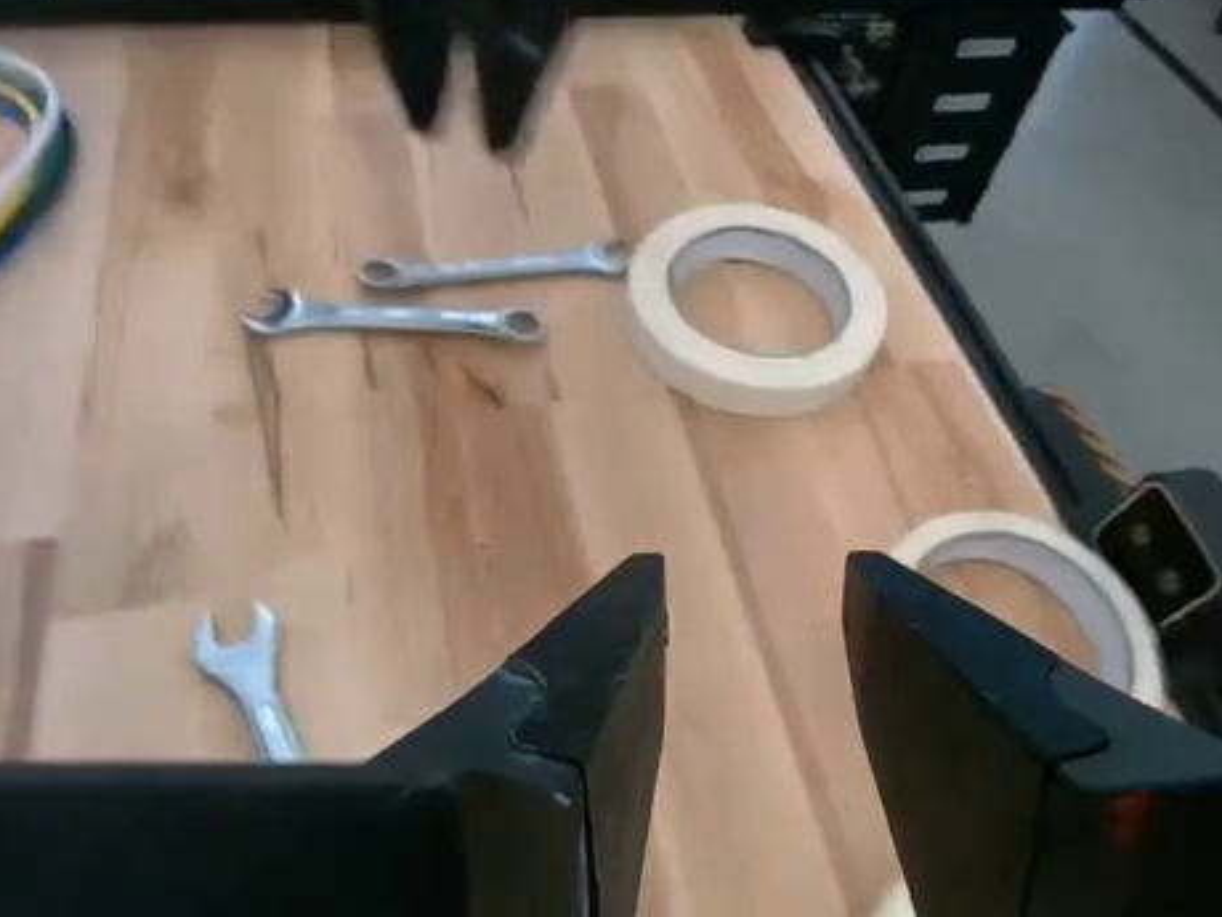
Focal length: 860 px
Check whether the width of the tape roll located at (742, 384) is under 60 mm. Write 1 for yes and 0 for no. 0
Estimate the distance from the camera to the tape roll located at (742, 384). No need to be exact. 341 mm
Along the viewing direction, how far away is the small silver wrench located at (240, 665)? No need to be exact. 265 mm
